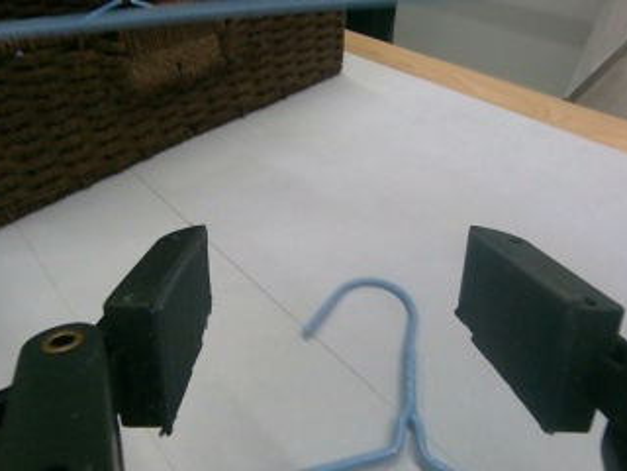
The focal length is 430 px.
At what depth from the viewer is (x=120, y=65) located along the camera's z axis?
28.9 centimetres

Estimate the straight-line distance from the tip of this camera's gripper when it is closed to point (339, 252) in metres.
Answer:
0.16

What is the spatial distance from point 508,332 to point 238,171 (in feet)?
0.91

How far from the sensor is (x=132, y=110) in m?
0.32

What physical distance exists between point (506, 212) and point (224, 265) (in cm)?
19.6

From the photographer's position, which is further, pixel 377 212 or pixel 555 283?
pixel 377 212

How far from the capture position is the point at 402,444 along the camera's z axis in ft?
0.63

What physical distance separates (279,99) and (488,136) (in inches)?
7.72

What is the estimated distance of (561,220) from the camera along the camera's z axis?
0.29 meters

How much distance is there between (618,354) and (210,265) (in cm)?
22.8

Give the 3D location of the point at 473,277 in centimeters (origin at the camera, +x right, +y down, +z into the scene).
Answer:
(3.7, 1.0, 10.0)

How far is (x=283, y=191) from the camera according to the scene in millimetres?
320

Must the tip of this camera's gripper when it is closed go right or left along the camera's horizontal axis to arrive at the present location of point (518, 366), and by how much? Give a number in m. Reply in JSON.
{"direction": "right", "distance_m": 0.035}

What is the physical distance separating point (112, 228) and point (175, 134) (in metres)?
0.10

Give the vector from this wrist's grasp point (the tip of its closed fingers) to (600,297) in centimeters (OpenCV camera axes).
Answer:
(4.3, 0.4, -4.0)

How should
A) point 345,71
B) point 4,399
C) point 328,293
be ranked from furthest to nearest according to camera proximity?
1. point 345,71
2. point 328,293
3. point 4,399

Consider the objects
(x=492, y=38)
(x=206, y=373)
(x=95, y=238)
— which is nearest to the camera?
(x=206, y=373)

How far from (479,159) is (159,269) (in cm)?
31.8

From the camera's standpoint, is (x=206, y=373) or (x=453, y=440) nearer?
(x=453, y=440)

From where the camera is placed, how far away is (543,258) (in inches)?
3.39

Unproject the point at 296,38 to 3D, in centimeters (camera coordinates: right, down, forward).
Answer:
(-1.6, -18.2, 39.2)

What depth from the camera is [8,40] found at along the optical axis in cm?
23.8

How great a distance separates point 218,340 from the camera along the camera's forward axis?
230mm

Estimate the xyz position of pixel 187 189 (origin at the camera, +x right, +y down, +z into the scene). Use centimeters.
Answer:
(-9.7, -3.5, 32.2)

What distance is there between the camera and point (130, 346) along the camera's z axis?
0.229 feet

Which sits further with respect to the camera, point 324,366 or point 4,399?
point 324,366

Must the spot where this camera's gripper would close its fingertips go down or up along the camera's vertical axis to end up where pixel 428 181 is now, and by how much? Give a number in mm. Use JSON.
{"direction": "up", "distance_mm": 47}
